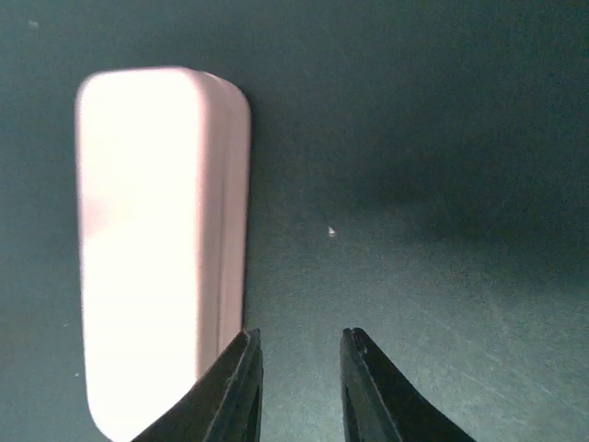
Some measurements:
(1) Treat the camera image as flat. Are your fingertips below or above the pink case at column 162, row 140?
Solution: below
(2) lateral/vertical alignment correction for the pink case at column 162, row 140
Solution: 5.0 centimetres to the left and 4.2 centimetres up
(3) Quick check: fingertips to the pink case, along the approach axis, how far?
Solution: about 5.7 centimetres
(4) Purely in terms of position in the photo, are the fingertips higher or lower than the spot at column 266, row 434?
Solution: higher
